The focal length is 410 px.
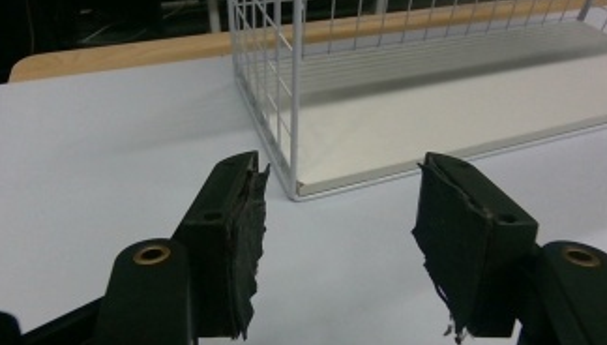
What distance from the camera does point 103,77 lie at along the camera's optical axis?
0.364 meters

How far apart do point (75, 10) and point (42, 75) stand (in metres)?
1.637

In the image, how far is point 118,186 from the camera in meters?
0.266

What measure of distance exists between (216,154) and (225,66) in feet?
0.421

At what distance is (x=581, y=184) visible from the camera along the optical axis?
0.278 meters

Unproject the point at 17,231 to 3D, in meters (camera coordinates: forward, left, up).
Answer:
(0.237, 0.168, -0.035)

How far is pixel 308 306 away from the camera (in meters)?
0.207

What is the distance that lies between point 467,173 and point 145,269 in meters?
0.070

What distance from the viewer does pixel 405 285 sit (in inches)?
8.54

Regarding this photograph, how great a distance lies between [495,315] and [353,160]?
195mm

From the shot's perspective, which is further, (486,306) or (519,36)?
(519,36)

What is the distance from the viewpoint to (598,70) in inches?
14.61

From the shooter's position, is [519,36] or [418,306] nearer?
[418,306]

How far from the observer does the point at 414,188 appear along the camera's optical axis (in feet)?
0.891

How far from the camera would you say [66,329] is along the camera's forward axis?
0.065 meters

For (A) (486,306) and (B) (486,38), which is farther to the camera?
(B) (486,38)

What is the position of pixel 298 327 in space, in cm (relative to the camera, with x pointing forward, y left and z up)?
(19.9, 0.2, -7.6)

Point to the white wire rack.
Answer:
(469, 89)
